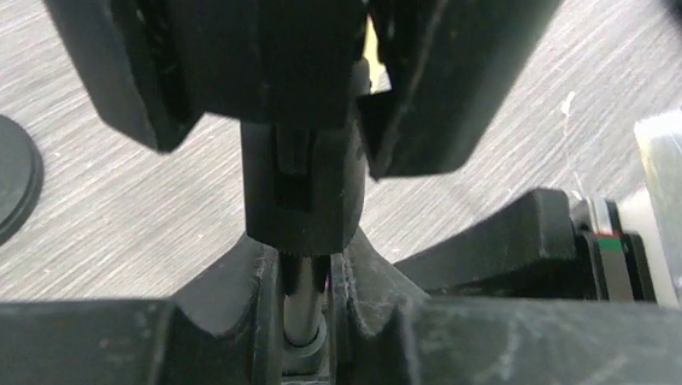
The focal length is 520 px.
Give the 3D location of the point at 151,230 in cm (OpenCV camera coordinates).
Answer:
(-12.6, 2.5, 34.1)

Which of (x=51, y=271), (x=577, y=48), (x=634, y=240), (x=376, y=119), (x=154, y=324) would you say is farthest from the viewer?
(x=577, y=48)

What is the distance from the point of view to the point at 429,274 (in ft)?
0.590

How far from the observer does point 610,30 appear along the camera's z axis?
49.7 centimetres

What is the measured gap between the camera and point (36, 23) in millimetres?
400

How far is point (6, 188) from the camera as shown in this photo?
32.1 centimetres

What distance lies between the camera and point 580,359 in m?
0.033

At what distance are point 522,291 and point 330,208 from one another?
3.75 inches

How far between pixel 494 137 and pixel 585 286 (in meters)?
0.289

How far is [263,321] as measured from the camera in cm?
8.6

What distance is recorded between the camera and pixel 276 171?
0.271 ft

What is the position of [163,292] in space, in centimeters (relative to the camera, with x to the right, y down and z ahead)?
(-11.2, 6.3, 32.5)

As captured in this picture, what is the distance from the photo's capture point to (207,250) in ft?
1.121

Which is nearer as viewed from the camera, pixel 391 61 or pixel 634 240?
pixel 391 61

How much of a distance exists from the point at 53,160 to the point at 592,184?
0.400m

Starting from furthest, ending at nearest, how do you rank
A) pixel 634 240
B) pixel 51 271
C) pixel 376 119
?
1. pixel 51 271
2. pixel 634 240
3. pixel 376 119

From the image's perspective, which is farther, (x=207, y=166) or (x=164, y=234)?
(x=207, y=166)

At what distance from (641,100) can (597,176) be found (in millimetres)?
102

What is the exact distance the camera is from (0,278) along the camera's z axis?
12.31 inches

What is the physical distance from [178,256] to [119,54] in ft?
1.004

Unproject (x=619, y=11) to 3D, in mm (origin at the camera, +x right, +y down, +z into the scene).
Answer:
(274, -179, 512)

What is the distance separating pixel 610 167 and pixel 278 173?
40.7 centimetres

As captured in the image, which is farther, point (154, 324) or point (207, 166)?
point (207, 166)
